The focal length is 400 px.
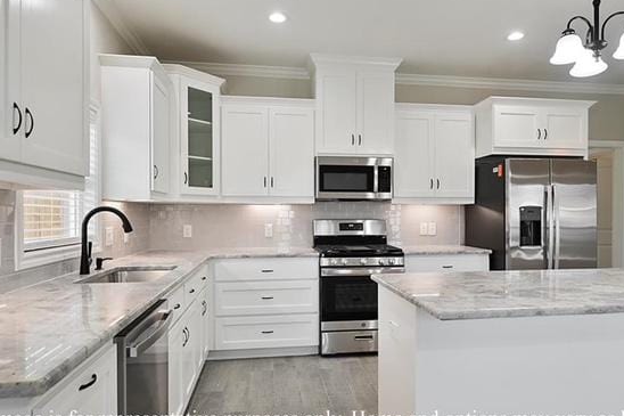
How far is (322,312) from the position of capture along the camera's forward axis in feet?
11.4

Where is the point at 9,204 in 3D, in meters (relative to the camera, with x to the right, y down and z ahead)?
(-1.30, -0.01, 1.80)

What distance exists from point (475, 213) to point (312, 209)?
5.37 feet

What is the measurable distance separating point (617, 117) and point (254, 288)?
440 cm

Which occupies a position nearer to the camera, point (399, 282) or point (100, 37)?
point (399, 282)

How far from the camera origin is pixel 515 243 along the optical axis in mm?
3459

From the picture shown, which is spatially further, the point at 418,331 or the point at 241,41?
the point at 241,41

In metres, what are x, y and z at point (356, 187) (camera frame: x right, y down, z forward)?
(0.42, -0.19, 3.75)

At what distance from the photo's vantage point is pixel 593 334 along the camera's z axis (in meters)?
1.65

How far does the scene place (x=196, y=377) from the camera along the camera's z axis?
2.72m

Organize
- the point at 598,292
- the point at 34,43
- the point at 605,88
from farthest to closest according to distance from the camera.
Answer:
the point at 605,88
the point at 598,292
the point at 34,43

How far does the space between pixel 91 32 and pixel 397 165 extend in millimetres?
2635

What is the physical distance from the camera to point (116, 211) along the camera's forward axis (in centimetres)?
219

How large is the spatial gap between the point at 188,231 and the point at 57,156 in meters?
2.49

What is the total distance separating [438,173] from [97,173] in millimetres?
2913

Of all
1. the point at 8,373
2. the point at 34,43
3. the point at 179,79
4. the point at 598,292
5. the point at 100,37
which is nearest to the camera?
the point at 8,373

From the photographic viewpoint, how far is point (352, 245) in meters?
4.00

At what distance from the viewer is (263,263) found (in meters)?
3.44

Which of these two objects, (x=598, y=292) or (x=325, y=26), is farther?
(x=325, y=26)

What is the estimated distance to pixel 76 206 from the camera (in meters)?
2.47

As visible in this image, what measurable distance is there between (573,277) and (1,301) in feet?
8.29

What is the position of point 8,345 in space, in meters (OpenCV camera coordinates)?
(-0.77, 0.35, 1.06)

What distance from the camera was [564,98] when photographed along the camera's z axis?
4418mm
